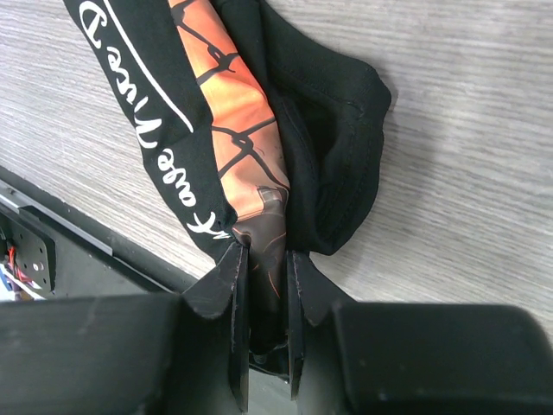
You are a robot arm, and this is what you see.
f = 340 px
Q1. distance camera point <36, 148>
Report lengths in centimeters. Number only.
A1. 32.3

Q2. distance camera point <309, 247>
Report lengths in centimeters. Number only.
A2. 13.8

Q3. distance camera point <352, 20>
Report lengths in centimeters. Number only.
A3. 15.0

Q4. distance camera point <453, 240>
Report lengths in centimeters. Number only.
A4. 15.4

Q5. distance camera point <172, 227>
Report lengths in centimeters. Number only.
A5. 25.2

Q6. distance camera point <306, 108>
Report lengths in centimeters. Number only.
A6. 15.9

